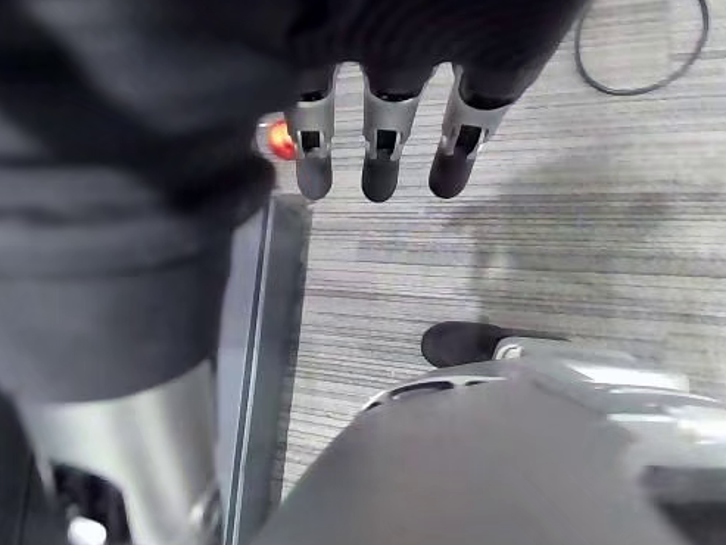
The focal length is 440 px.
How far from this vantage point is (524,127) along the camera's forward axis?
62.9 cm

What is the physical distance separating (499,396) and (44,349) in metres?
0.175

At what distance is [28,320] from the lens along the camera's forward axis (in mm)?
56

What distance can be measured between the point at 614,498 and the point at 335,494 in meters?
0.070

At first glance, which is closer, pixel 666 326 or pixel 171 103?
pixel 171 103

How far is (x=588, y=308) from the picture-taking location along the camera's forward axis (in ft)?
1.914

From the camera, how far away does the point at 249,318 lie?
1.847 feet

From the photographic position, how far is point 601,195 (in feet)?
1.962

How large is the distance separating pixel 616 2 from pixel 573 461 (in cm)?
69.4

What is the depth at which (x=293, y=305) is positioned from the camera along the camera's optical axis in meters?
0.669

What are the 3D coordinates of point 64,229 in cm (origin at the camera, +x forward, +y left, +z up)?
(5.1, 3.7, 0.5)

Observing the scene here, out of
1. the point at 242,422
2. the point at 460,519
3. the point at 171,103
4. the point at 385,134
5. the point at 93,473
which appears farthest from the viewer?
the point at 242,422

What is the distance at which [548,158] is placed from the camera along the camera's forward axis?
0.616m

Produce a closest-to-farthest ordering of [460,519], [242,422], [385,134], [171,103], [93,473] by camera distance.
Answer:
[171,103] < [93,473] < [460,519] < [385,134] < [242,422]

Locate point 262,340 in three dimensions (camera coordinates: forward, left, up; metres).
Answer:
(0.637, 0.147, -0.100)

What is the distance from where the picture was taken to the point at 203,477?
0.083m

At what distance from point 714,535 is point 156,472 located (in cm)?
14.5

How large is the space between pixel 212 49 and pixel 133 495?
0.073 m

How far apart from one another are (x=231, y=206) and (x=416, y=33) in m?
0.044

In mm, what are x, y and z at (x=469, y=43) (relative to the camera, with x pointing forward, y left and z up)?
(83, -19, 41)

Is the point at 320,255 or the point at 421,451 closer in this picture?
the point at 421,451

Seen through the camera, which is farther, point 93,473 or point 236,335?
point 236,335

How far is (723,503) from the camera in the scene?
0.147 meters
